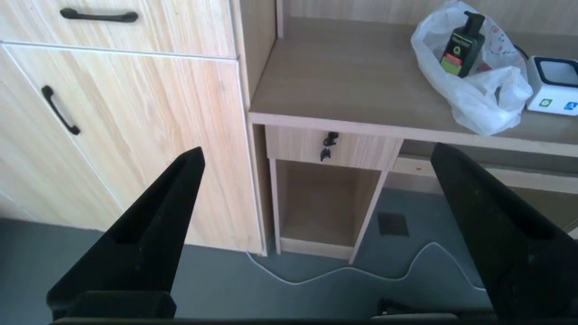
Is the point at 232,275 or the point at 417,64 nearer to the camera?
the point at 417,64

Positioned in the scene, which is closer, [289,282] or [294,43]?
[294,43]

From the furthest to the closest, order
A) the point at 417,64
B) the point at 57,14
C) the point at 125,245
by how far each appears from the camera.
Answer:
the point at 417,64, the point at 57,14, the point at 125,245

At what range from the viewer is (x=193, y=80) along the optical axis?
1.803 ft

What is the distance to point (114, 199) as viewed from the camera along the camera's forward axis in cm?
89.4

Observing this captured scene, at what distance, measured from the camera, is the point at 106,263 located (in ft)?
0.250

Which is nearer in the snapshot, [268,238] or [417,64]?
[417,64]

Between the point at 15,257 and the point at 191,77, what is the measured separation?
3.480 ft

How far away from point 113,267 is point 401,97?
2.134 ft

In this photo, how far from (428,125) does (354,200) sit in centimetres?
52.5

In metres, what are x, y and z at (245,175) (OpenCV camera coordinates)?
(-0.102, 0.014, 0.732)

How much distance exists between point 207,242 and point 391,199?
2.493 feet

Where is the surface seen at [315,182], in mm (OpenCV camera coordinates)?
(113, 50, 1151)

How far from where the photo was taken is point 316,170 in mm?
1180

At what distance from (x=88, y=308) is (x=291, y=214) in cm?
101.7

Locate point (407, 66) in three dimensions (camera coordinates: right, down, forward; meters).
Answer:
(0.290, -0.249, 0.702)

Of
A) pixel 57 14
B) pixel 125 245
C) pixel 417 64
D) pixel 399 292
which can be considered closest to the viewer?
pixel 125 245

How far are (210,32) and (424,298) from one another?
3.420 ft

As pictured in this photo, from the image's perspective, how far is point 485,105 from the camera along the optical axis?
1.739 feet

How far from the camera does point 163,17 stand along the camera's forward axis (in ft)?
1.542

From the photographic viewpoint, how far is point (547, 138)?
1.824 feet

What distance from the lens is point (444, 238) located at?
1140 millimetres

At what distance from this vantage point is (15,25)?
1.682 feet
